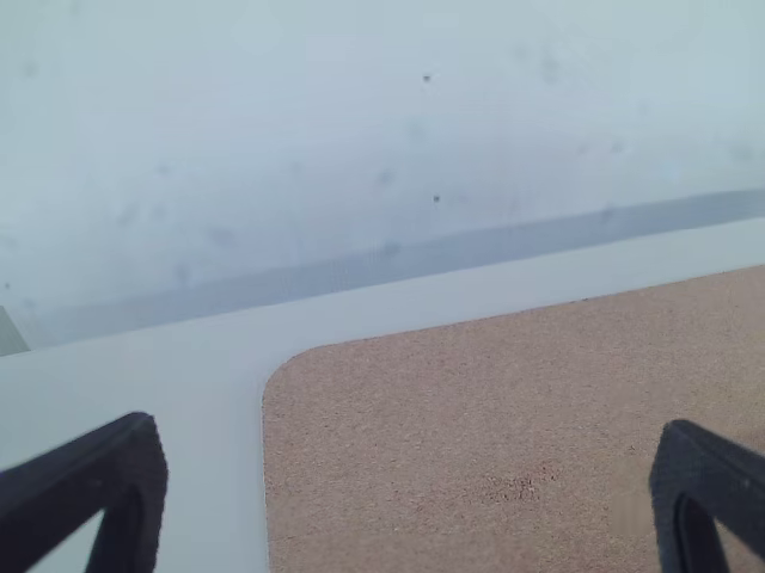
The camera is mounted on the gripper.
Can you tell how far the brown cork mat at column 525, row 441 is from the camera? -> 33.8 cm.
